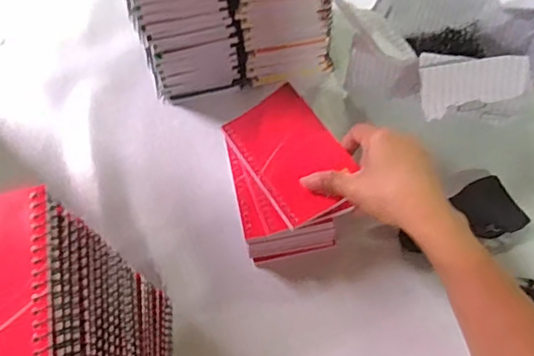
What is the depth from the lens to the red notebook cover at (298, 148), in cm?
46.4
